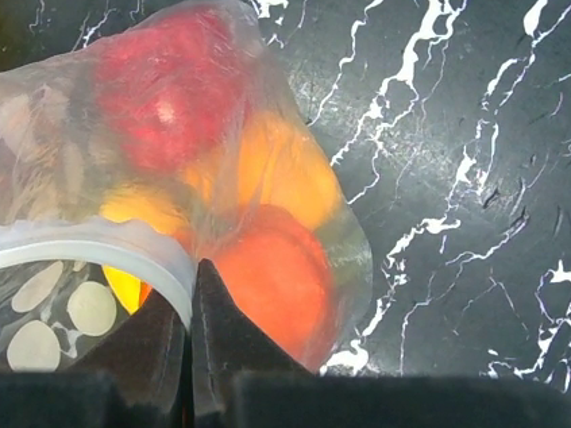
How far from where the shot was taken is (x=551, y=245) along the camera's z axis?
1.262 ft

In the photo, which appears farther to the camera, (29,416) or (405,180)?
(405,180)

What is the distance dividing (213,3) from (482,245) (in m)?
0.227

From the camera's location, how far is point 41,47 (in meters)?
0.373

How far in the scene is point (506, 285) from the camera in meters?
0.387

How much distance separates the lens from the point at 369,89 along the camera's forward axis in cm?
37.7

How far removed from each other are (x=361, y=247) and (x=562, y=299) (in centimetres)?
12.4

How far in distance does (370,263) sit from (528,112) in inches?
5.20

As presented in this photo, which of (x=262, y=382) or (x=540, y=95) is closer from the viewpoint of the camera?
(x=262, y=382)

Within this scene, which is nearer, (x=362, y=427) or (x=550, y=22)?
(x=362, y=427)

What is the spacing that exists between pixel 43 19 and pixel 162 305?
0.333 m

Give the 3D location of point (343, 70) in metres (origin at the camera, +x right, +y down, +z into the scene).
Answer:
(0.035, -0.090, 0.375)

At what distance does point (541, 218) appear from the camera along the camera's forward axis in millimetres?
383

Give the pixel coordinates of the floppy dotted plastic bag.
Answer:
[29, 154]

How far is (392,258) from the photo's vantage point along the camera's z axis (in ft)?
1.264

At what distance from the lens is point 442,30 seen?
1.226 ft

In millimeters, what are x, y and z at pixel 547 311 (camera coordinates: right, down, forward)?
(158, 59, 388)

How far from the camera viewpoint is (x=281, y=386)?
35mm
